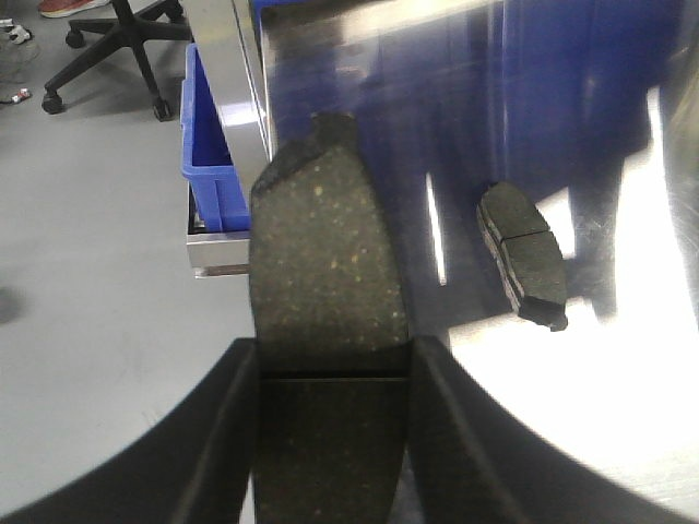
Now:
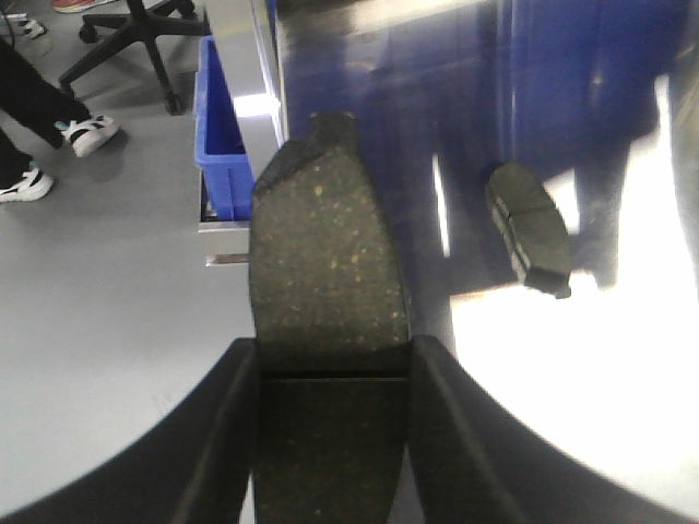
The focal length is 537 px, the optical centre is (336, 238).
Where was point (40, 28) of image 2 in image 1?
[26, 34]
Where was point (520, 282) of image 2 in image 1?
[514, 312]
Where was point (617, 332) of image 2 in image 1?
[616, 363]
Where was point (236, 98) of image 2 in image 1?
[222, 108]
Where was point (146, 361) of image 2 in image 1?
[136, 374]
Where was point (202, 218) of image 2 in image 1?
[190, 230]
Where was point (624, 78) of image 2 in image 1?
[618, 91]
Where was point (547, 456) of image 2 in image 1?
on the gripper
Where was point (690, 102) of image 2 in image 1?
[686, 116]
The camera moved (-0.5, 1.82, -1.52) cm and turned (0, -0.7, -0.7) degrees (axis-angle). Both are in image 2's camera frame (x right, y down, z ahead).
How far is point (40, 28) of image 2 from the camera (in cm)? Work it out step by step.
Match in image 1: (26, 34)
Lens distortion: small
With the camera's turn undone = (26, 34) rotated by (0, 0.7, 0.7) degrees = (37, 32)
Shift in y = 32 - 28 = 4 px, too small to triangulate
Estimated depth ~ 204.5 cm
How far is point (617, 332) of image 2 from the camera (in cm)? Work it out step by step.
Match in image 1: (616, 363)
Lens distortion: small
With the camera's turn undone = (616, 363) rotated by (0, 0.7, 0.7) degrees = (623, 367)
Shift in y = 367 - 332 = 35 px
Pixels from centre = 367 - 238 = 129 px
Depth = (focal length * move down - pixels from centre * move ahead) / shift = (537 * 1.82 - 129 * (-1.52)) / 35 = (977.34 - (-196.08)) / 35 = 1173.42 / 35 = 33.5 cm
